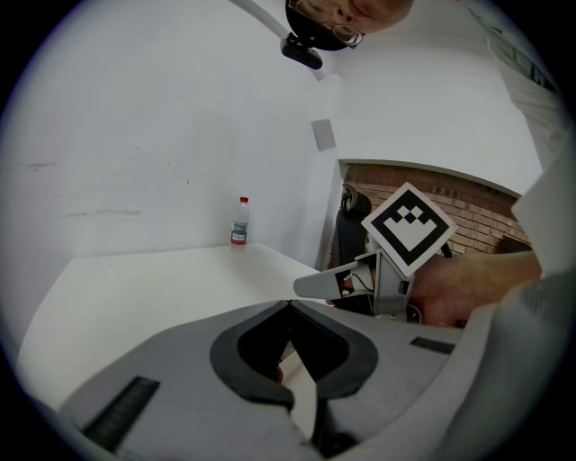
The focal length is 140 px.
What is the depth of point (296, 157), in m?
0.86
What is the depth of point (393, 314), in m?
0.10
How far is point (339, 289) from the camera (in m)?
0.14
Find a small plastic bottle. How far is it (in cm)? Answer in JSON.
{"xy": [238, 236], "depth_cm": 53.9}
